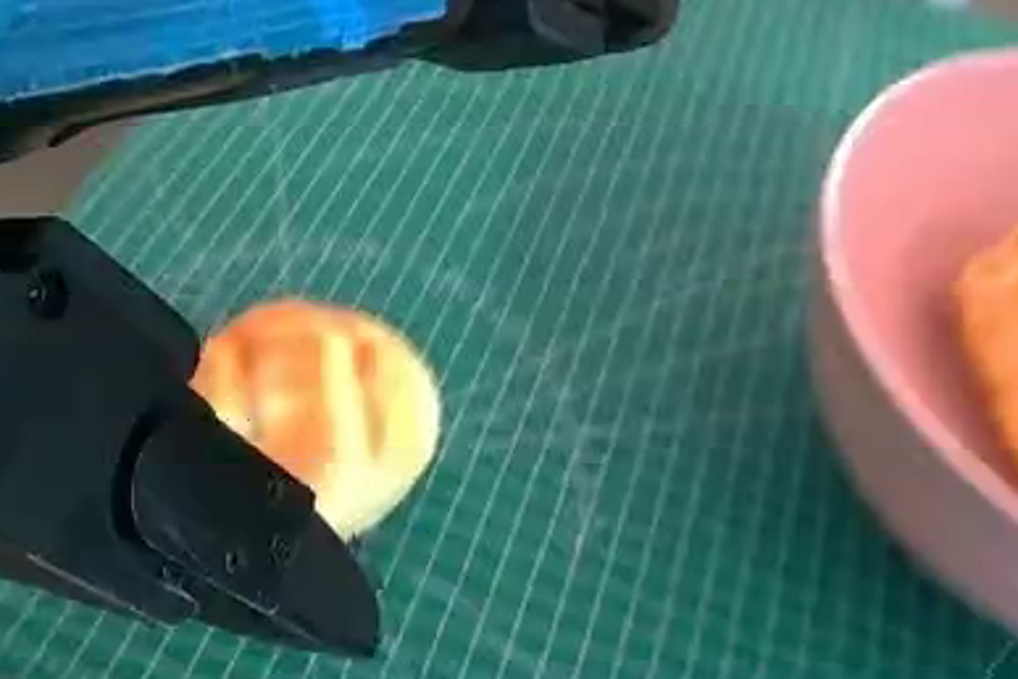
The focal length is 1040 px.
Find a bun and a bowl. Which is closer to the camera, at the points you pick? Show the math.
Bun: at (314, 382), depth: about 28.0 cm
Bowl: at (987, 143), depth: about 34.2 cm
Compare the depths: 28.0 < 34.2
Answer: bun
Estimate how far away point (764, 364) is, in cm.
35.5
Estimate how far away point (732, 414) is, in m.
0.341
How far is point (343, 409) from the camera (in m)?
0.279
